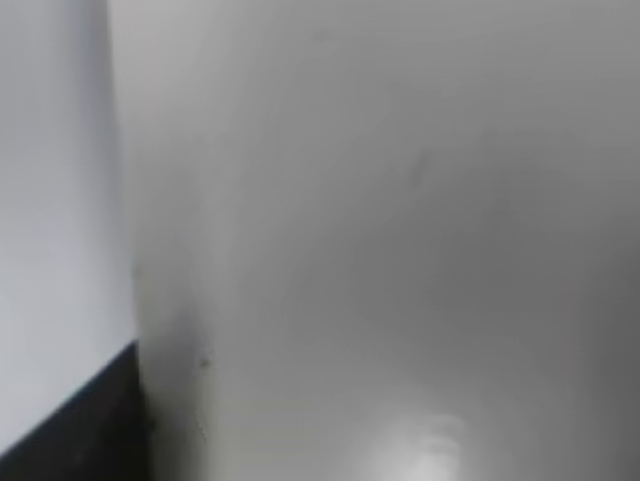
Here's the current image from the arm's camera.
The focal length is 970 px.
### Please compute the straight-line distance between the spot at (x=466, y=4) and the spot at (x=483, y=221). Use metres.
0.021 meters

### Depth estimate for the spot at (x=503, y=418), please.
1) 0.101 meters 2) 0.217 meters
1)

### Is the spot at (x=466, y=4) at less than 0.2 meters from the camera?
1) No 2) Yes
2)

